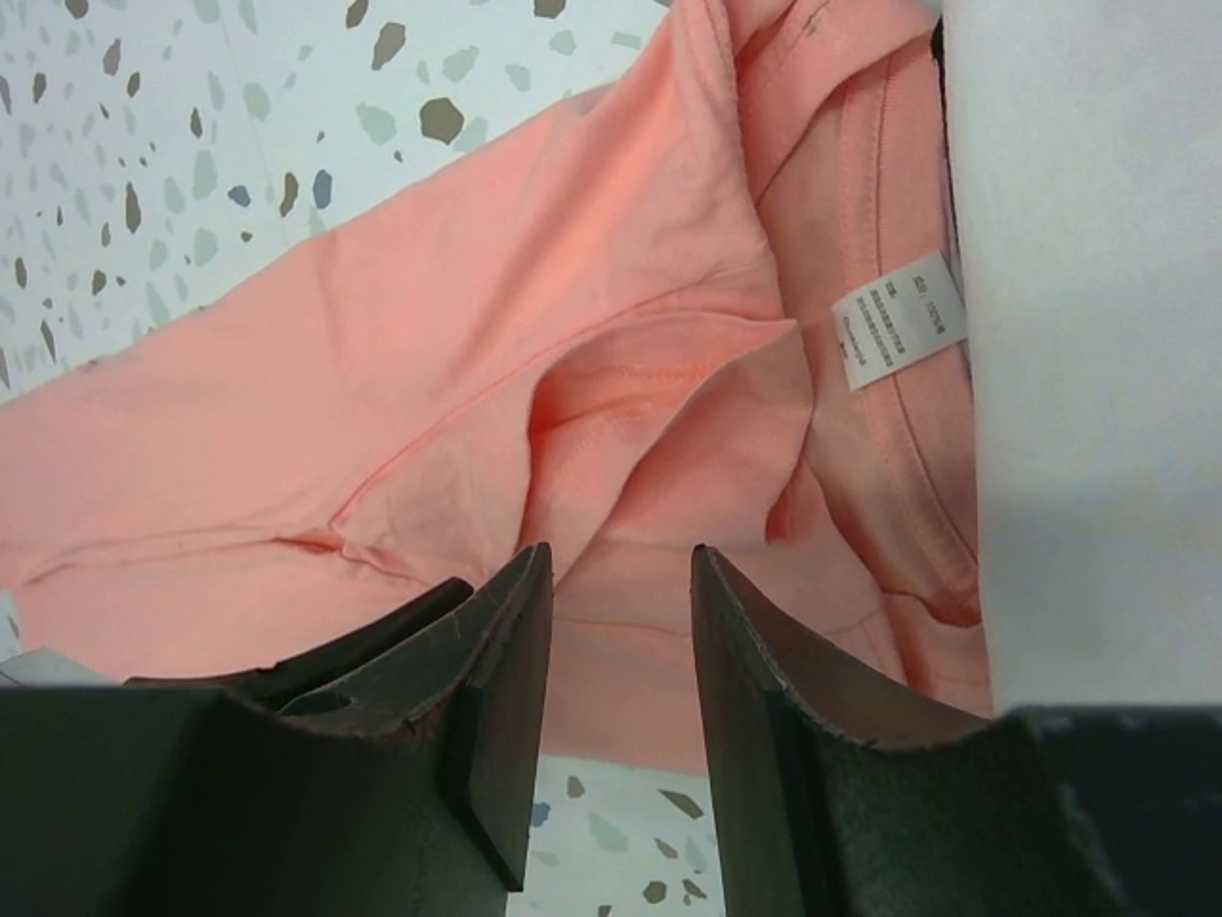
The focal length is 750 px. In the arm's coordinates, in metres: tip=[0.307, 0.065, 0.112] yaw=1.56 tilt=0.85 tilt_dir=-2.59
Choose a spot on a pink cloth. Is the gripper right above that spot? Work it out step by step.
Pink cloth: pixel (566, 344)
Spot straight below the gripper: (771, 486)
Offset right in the picture ≈ -0.069 m
Offset up in the picture ≈ 0.039 m
Picture right, in the arm's axes = (cos(yaw), sin(yaw)) = (cos(1.56), sin(1.56)) = (0.011, 1.000)
Picture up, in the arm's axes = (-sin(yaw), cos(yaw)) = (-1.000, 0.011)
Move = offset right · picture right + offset up · picture up = -0.069 · (0.011, 1.000) + 0.039 · (-1.000, 0.011) = (-0.040, -0.069) m
Target = tip + move = (0.307, 0.065) + (-0.040, -0.069) = (0.267, -0.004) m
Length of the move = √((-0.040)² + (-0.069)²) = 0.080 m
Lined up (within 0.02 m)? 0.080 ≥ 0.02, so no
